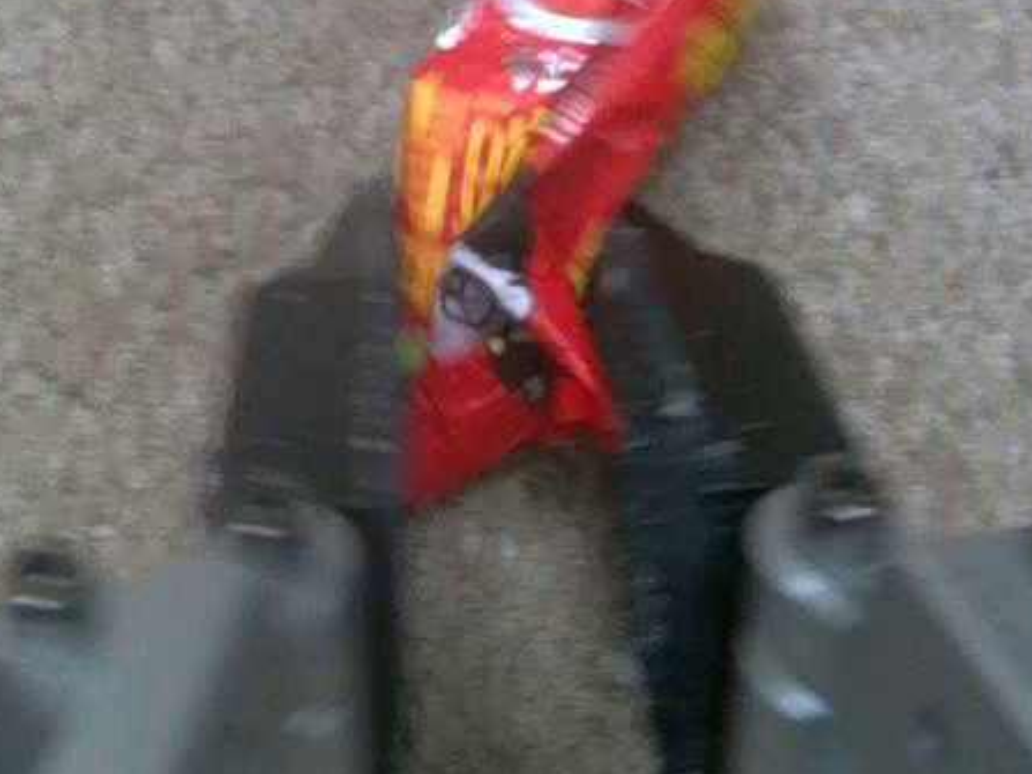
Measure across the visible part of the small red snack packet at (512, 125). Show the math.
True span ~ 2.5 cm
Endpoints: (409, 89), (644, 172)
Apparent span = sqrt((644 - 409)**2 + (172 - 89)**2) = 249 px
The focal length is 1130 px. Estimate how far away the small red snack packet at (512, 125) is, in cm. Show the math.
Depth = focal length * true span / apparent span = 1130 * 2.5 / 249 = 11.3 cm
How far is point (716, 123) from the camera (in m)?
0.136
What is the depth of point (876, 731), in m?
0.081
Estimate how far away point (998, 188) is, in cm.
13.5
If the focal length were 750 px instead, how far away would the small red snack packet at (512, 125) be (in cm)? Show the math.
Depth = focal length * true span / apparent span = 750 * 2.5 / 249 = 7.5 cm
